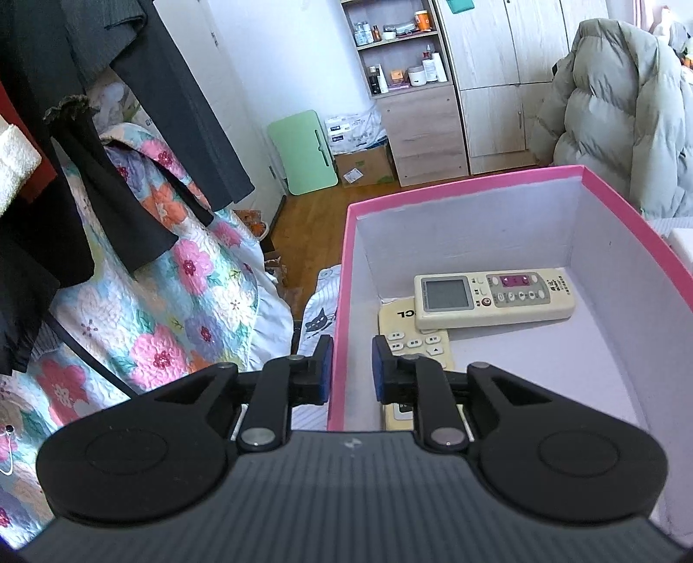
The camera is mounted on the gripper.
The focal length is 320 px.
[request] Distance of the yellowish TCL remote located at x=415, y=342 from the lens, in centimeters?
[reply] 23.9 cm
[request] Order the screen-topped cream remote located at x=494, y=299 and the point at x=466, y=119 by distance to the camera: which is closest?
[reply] The screen-topped cream remote located at x=494, y=299
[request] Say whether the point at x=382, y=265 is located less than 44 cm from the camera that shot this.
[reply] Yes
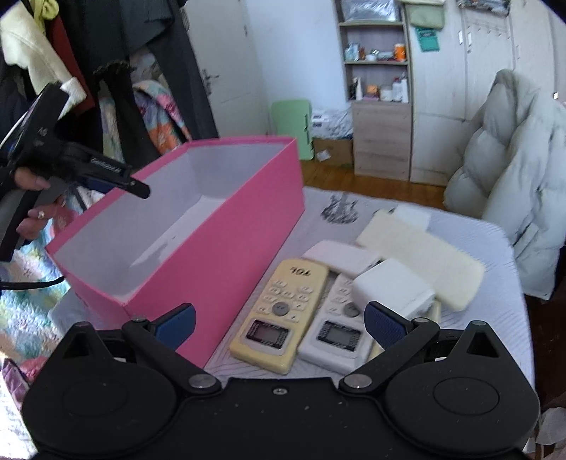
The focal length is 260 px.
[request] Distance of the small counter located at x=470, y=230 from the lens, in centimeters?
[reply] 29.7 cm
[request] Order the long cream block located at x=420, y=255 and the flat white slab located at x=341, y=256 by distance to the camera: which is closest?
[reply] The long cream block
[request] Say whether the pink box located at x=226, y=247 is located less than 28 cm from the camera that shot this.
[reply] Yes
